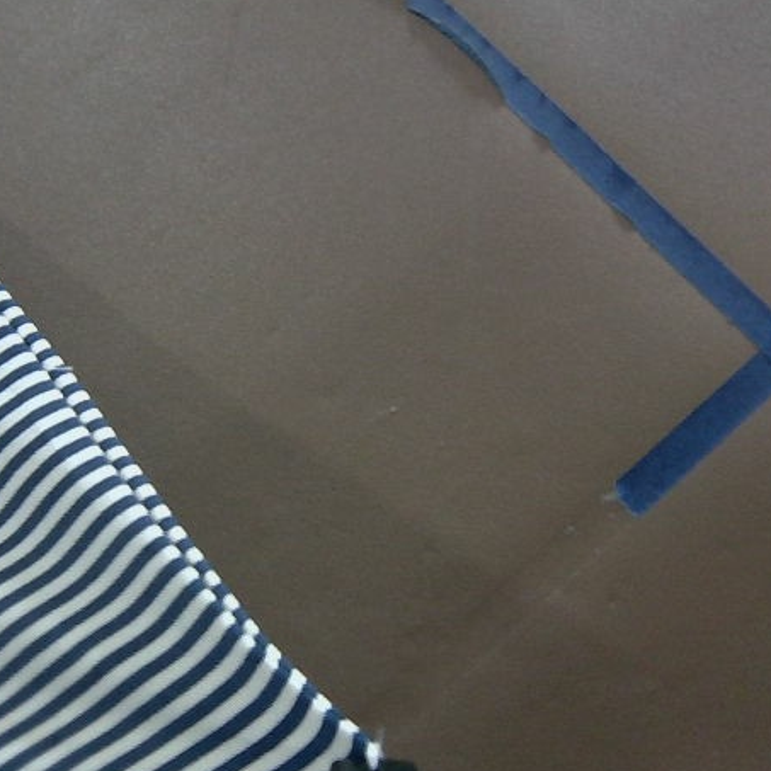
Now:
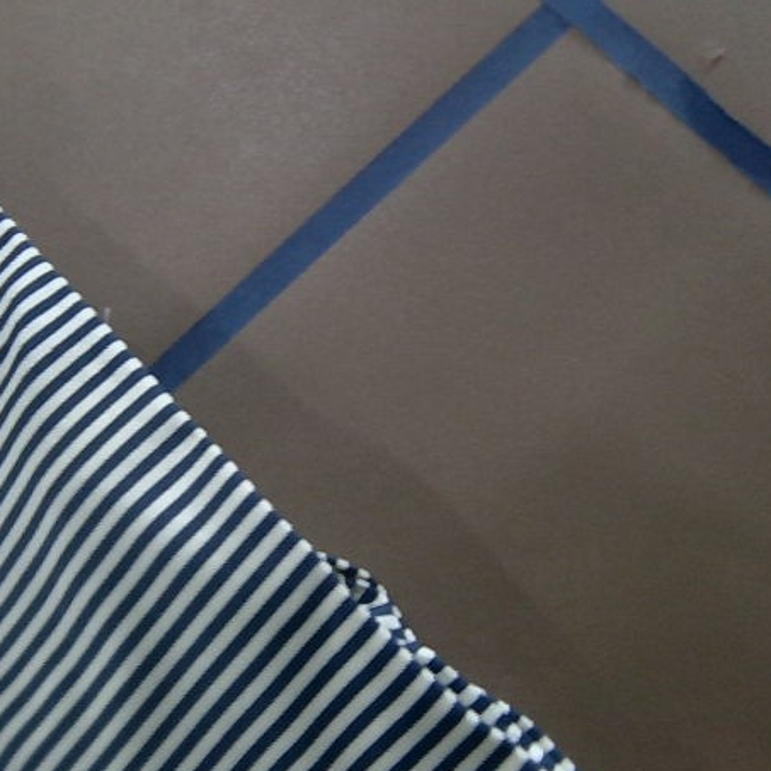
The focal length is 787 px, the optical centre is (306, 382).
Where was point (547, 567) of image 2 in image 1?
out of view
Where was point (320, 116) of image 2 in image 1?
out of view
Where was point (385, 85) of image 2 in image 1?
out of view
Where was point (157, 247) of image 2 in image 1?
out of view
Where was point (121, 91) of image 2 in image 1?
out of view
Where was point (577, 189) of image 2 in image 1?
out of view
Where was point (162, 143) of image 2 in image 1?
out of view
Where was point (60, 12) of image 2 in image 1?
out of view
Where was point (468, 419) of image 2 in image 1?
out of view
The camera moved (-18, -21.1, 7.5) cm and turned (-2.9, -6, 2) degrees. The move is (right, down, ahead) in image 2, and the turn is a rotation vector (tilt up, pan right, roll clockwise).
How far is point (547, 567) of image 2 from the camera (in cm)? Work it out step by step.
In image 1: out of view, so can't triangulate
Depth by eye ≈ 18.7 cm
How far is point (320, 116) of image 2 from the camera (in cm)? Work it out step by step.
In image 1: out of view, so can't triangulate
Depth by eye ≈ 21.6 cm
